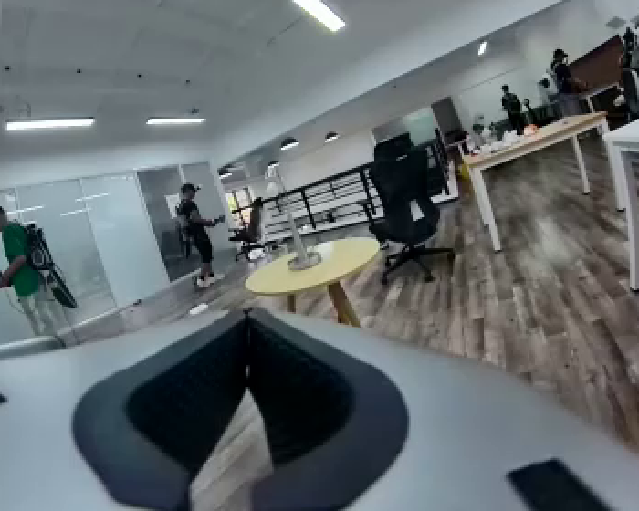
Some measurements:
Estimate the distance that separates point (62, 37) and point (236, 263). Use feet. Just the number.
16.1
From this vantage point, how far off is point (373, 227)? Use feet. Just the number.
8.4
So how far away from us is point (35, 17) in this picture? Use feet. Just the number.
3.9
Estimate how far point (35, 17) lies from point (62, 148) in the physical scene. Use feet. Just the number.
8.3
